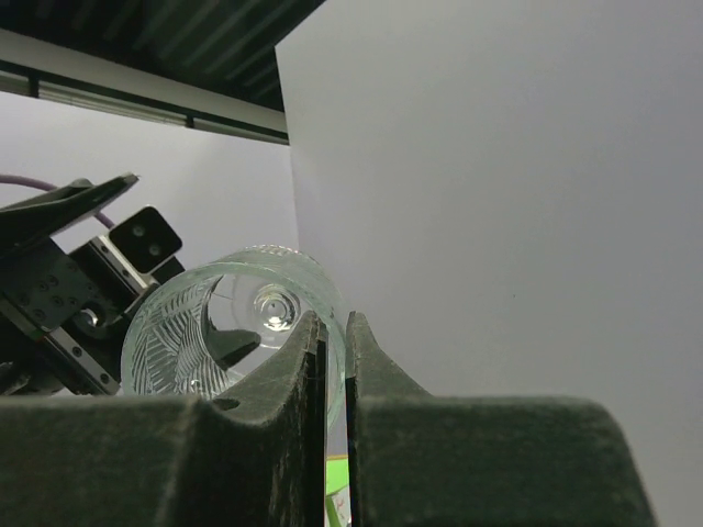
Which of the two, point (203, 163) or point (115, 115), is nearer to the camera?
point (115, 115)

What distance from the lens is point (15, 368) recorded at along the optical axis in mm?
229

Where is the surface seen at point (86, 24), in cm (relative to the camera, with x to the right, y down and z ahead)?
(-144.7, -130.4, 228.9)

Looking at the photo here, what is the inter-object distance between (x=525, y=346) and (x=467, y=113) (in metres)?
0.409

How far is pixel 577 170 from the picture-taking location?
0.622m

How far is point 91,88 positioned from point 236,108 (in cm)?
95.3

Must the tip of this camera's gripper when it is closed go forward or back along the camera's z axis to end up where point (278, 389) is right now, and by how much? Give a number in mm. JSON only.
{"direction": "back", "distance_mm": 68}

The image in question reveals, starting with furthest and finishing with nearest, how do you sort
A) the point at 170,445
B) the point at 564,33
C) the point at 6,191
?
the point at 6,191
the point at 564,33
the point at 170,445

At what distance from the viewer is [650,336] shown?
1.890 ft

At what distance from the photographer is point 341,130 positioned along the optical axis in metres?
0.986

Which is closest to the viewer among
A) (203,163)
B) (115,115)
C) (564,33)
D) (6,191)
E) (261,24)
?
(564,33)

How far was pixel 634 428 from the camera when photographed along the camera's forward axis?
1.944 ft

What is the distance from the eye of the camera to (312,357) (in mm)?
102

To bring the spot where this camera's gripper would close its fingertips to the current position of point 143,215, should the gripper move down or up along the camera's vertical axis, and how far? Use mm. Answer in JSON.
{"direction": "up", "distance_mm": 58}

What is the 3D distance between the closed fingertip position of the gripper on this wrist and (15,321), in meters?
0.166

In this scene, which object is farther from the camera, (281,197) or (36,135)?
(281,197)

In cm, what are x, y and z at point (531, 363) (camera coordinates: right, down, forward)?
(28.6, 15.8, 69.6)

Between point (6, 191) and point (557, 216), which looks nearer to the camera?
point (557, 216)

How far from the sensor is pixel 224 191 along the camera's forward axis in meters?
1.001

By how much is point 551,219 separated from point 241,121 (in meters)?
2.941

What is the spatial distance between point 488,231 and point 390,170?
25.6cm

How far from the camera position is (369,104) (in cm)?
91.5

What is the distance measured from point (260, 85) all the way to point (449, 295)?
8.724 ft

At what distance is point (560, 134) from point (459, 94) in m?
0.201

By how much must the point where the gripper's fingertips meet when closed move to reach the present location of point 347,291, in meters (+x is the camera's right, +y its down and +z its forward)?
(-0.011, 0.038, 0.852)

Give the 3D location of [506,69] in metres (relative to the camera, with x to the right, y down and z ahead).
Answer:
(0.246, -0.318, 0.690)

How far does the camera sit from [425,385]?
2.794 ft
